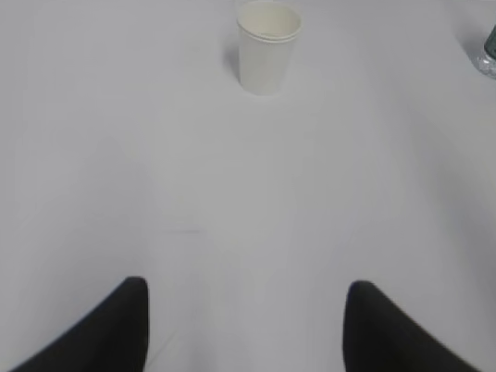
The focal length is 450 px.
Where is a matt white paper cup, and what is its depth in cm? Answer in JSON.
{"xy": [268, 25], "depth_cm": 52.8}
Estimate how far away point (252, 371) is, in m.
0.330
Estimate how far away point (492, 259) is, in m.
0.409
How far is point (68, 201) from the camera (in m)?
0.413
